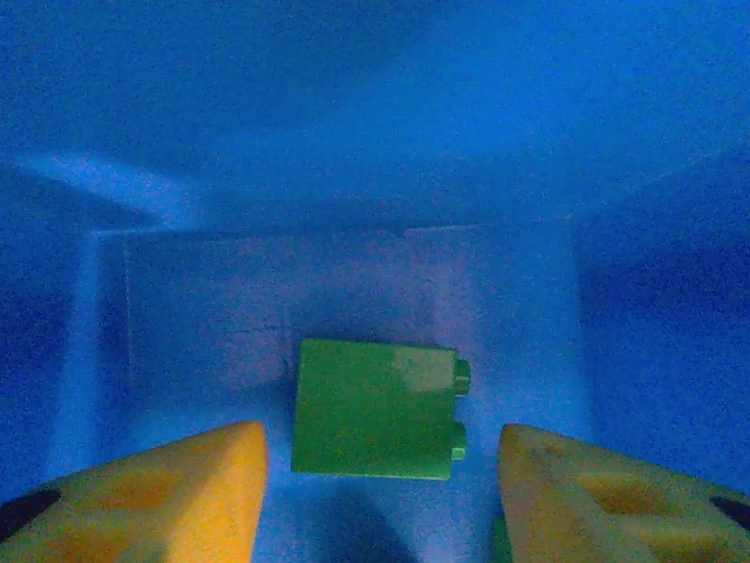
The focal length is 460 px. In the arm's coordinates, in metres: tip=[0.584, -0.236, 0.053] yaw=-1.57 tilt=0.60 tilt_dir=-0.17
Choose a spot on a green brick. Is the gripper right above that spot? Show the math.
Green brick: pixel (373, 408)
Going straight down, the gripper lands at: (373, 432)
Gap right in the picture: about 0.000 m
Gap up in the picture: about 0.006 m
Picture right, in the arm's axes = (cos(yaw), sin(yaw)) = (cos(-1.57), sin(-1.57)) = (0.001, -1.000)
Picture up, in the arm's axes = (-sin(yaw), cos(yaw)) = (1.000, 0.001)
Move = gap right * picture right + gap up * picture up = 0.000 * (0.001, -1.000) + 0.006 * (1.000, 0.001) = (0.006, 0.000) m
New position = tip + move = (0.584, -0.236) + (0.006, 0.000) = (0.590, -0.236) m
Distance to move = sqrt(0.006^2 + 0.000^2) = 0.006 m
Lined up (within 0.02 m)? 0.006 < 0.02, so yes
